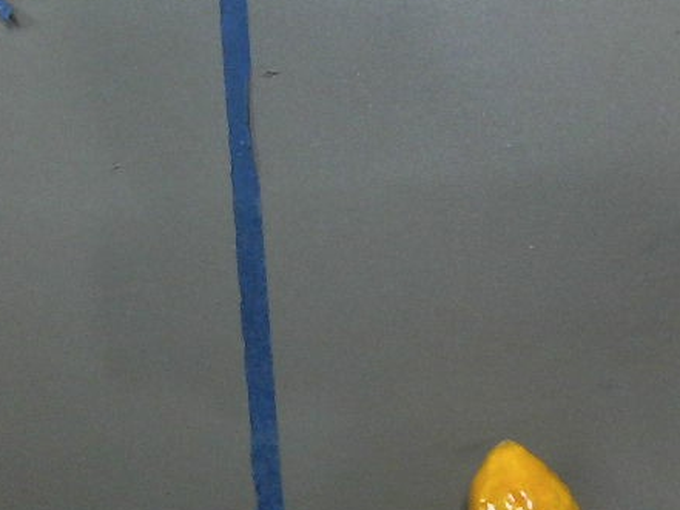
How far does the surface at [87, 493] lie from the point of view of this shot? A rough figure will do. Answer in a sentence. That's 26 cm.
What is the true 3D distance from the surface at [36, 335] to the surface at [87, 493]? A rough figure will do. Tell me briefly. Around 6 cm.
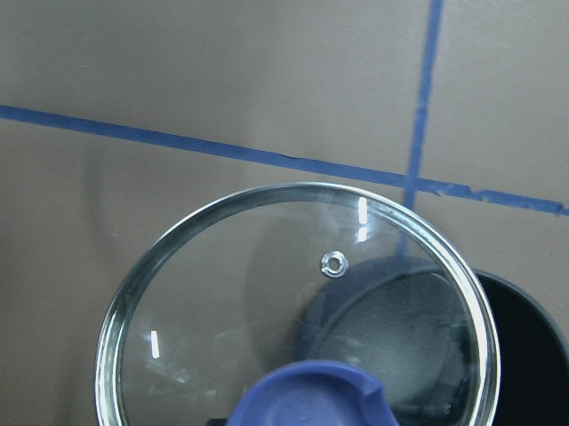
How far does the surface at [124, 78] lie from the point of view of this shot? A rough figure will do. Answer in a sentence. That's 31 cm.
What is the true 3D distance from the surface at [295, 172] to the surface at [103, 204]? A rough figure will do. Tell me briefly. Around 15 cm.
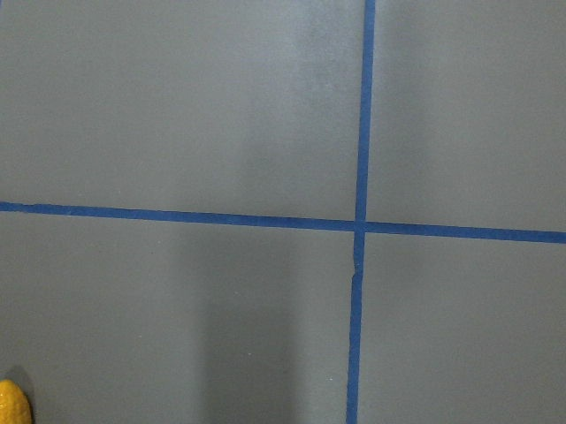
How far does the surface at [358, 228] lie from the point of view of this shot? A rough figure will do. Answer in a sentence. That's 38 cm.
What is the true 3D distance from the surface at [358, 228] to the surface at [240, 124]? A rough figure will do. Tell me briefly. Around 15 cm.
